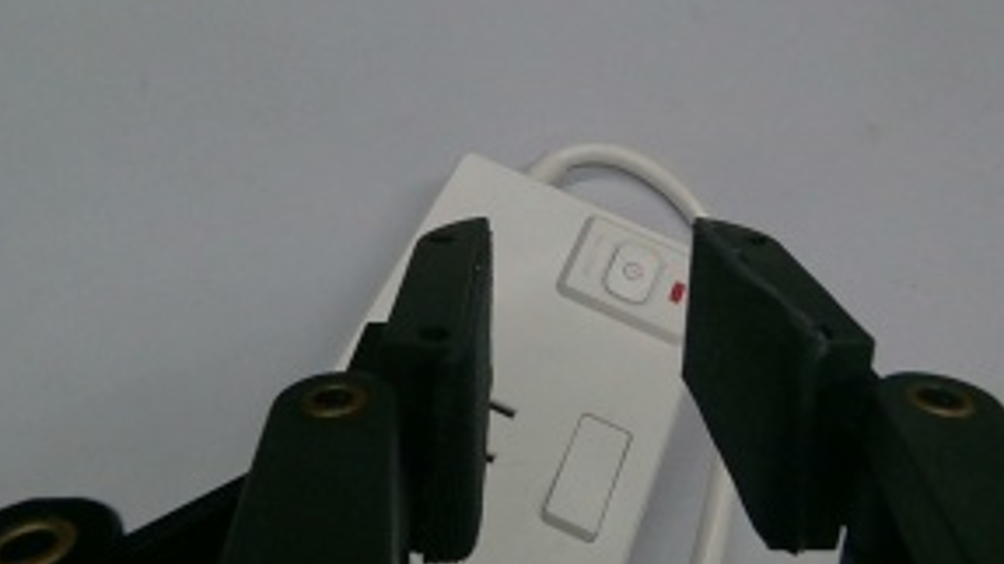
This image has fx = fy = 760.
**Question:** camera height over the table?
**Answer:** About 0.211 m

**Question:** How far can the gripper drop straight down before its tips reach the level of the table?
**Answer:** About 0.113 m

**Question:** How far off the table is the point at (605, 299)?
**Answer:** About 0.027 m

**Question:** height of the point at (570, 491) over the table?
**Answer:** About 0.026 m

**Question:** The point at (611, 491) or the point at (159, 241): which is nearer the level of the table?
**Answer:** The point at (159, 241)

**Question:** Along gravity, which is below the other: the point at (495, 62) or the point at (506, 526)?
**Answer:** The point at (495, 62)

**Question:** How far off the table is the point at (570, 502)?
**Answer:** About 0.026 m

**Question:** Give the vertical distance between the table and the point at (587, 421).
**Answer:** About 0.025 m

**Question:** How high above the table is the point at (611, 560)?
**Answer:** About 0.025 m

